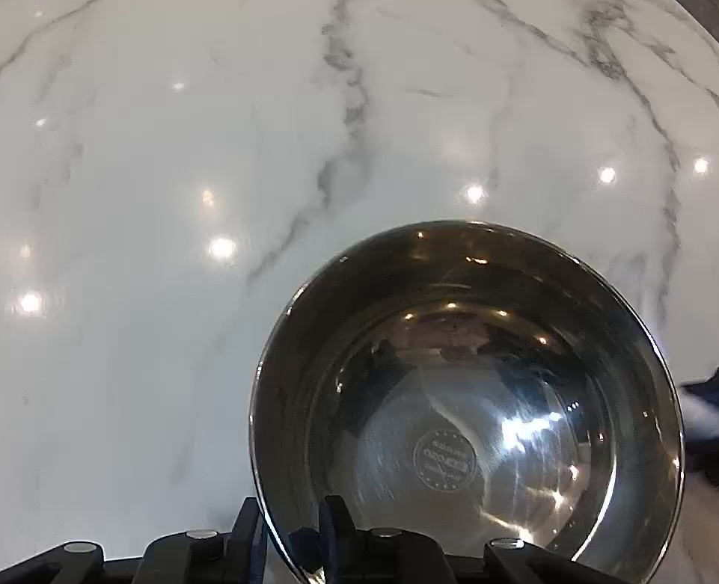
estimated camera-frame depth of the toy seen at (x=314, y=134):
not in view
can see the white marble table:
yes
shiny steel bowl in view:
yes
